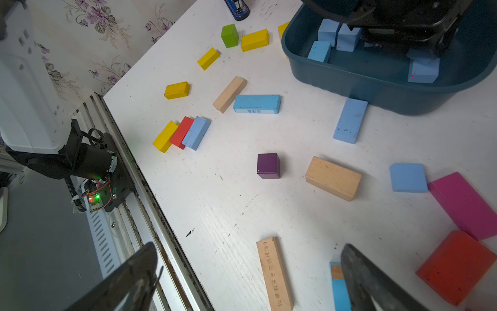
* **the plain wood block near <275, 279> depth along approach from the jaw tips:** 7 cm
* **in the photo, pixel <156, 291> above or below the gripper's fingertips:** below
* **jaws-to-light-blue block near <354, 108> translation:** 15 cm right / 3 cm up / 20 cm forward
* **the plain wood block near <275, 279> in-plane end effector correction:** 3 cm right / 14 cm down
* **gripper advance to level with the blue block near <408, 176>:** 11 cm
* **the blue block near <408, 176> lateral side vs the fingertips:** right
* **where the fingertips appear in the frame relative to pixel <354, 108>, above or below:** below
